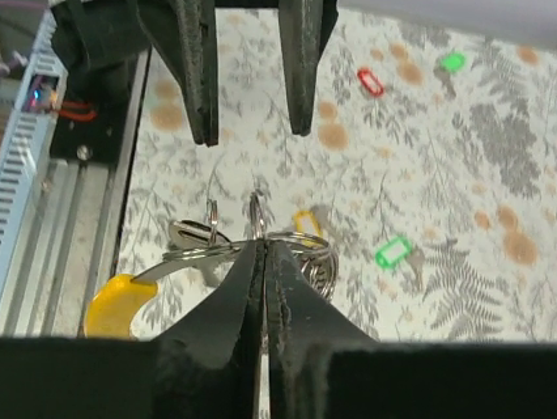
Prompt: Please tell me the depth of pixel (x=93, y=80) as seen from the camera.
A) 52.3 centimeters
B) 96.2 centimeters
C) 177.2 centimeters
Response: A

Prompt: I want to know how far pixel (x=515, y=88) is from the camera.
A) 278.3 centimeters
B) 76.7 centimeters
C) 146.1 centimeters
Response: B

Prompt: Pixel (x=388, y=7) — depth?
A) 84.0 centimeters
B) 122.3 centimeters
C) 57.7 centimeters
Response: A

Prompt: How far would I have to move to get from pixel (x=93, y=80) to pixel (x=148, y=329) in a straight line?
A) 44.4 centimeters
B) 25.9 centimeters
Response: B

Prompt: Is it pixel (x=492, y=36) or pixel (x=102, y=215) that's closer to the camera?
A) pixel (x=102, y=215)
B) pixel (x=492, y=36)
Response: A

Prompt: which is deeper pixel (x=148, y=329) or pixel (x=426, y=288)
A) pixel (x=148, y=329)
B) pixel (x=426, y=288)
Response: B

